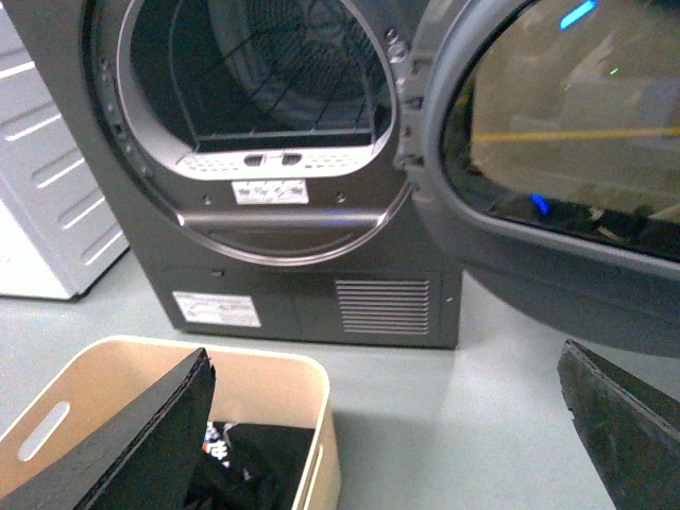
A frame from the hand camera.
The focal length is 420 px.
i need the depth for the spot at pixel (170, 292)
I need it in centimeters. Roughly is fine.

81

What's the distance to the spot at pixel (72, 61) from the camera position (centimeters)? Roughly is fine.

56

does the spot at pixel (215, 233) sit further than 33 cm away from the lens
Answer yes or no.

Yes.

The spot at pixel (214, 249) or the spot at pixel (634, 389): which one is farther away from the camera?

spot at pixel (214, 249)

